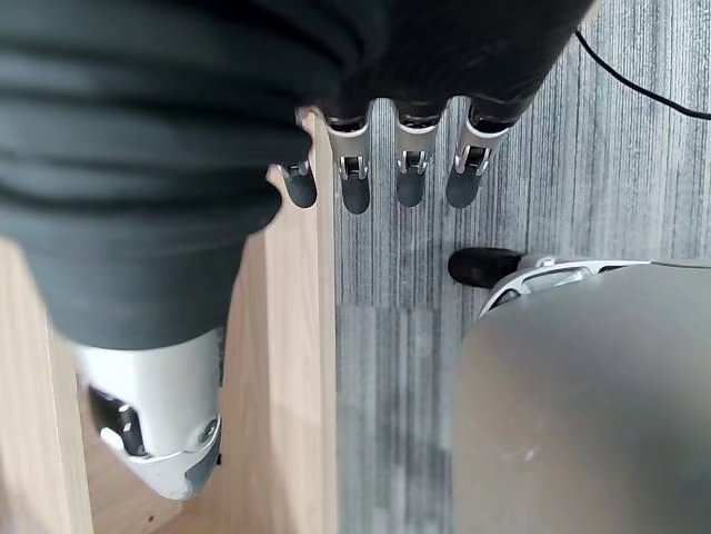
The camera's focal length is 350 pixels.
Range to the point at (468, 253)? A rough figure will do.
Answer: Looks like 58 cm.
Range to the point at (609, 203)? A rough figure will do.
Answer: Looks like 52 cm.
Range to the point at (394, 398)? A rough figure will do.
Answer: Looks like 66 cm.
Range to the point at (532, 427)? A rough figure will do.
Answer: Looks like 14 cm.
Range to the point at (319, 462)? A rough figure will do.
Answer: Looks like 65 cm.
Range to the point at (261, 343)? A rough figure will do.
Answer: Looks like 68 cm.
